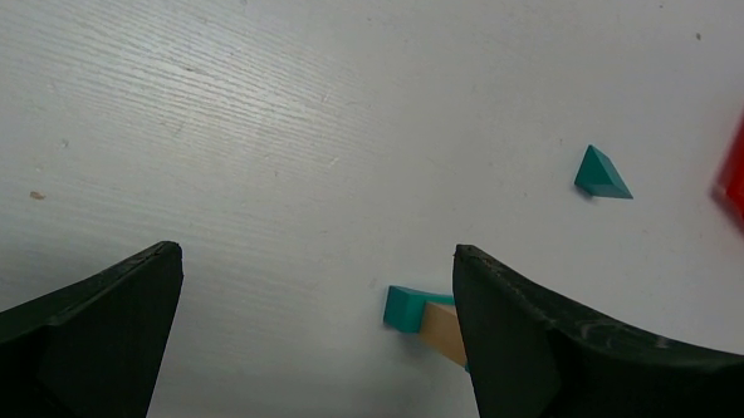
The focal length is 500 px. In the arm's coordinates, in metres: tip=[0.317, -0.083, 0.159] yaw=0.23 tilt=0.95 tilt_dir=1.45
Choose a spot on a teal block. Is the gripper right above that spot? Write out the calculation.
Teal block: pixel (597, 176)
Spot straight below the gripper: (216, 224)
Gap right in the picture ≈ 0.282 m
Gap up in the picture ≈ 0.030 m
Picture right, in the arm's axes = (cos(yaw), sin(yaw)) = (cos(0.23), sin(0.23)) = (0.974, 0.228)
Picture up, in the arm's axes = (-sin(yaw), cos(yaw)) = (-0.228, 0.974)
Move = gap right * picture right + gap up * picture up = 0.282 * (0.974, 0.228) + 0.030 * (-0.228, 0.974) = (0.268, 0.094) m
Target = tip + move = (0.317, -0.083) + (0.268, 0.094) = (0.585, 0.011) m
Length of the move = sqrt(0.268^2 + 0.094^2) = 0.284 m
Lined up (within 0.02 m)? 0.284 >= 0.02, so no
